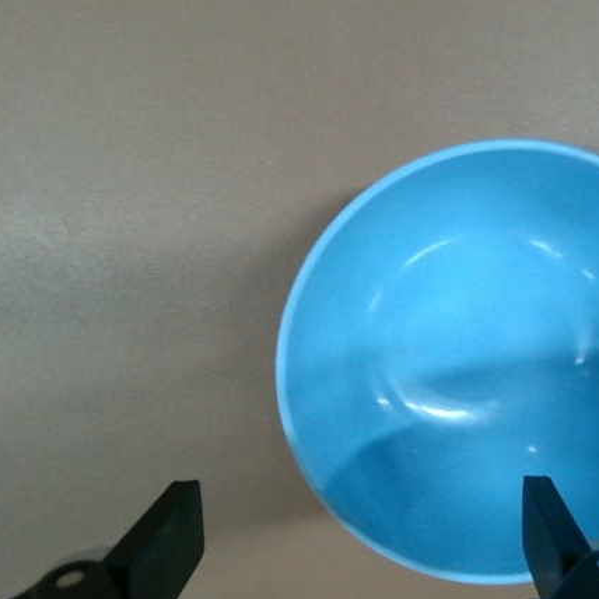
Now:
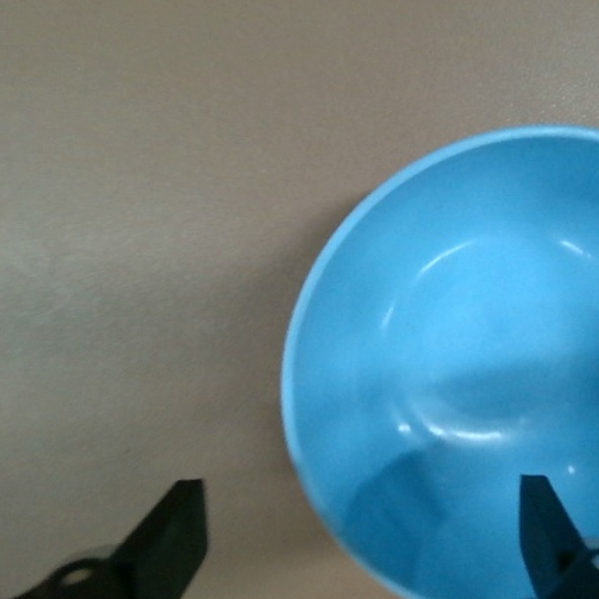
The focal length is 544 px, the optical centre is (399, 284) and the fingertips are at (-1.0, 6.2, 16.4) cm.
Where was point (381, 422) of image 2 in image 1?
[365, 398]
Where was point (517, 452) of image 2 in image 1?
[485, 431]
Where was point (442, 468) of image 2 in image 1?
[419, 442]
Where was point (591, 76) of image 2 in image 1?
[574, 92]
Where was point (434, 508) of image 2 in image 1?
[411, 478]
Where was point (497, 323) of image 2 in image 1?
[474, 314]
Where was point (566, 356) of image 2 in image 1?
[534, 347]
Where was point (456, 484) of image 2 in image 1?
[431, 458]
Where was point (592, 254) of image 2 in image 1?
[563, 255]
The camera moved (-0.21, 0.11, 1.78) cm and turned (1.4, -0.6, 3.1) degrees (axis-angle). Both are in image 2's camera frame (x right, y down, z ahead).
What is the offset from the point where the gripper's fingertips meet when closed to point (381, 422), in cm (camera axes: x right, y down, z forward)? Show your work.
Same point in image 1: (365, 398)
Lens distortion: small
Without the rotation = (365, 398) rotated by (-1.4, 0.6, -3.1) degrees = (377, 413)
Disparity in y = 413 − 422 = -9 px, too small to triangulate
Depth ≈ 17.5 cm
Right of the camera = (x − centre x) × depth / focal length = (381 − 399) × 17.5 / 544 = -0.6 cm
Down from the camera = (y − centre y) × depth / focal length = (422 − 284) × 17.5 / 544 = 4.4 cm
Offset = (right, down, depth) − fingertips = (-0.6, 4.4, 17.5) − (-1.0, 6.2, 16.4) = (0.4, -1.8, 1.1) cm
Between the fingers? maybe
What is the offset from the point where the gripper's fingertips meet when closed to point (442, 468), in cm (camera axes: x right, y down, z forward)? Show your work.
Same point in image 1: (419, 442)
Lens distortion: small
Without the rotation = (419, 442) rotated by (-1.4, 0.6, -3.1) degrees = (434, 455)
Disparity in y = 455 − 468 = -13 px
Pixels from centre = 455 − 284 = 171 px
Depth = (focal length × move down − pixels from centre × move ahead) / disparity = (544 × 0.11 − 171 × 1.78) / (-13) = (59.84 − 304.38) / (-13) = -244.54 / (-13) = 18.8 cm
Right of the camera = (x − centre x) × depth / focal length = (442 − 399) × 18.8 / 544 = 1.5 cm
Down from the camera = (y − centre y) × depth / focal length = (468 − 284) × 18.8 / 544 = 6.4 cm
Offset = (right, down, depth) − fingertips = (1.5, 6.4, 18.8) − (-1.0, 6.2, 16.4) = (2.5, 0.2, 2.4) cm
Between the fingers? no
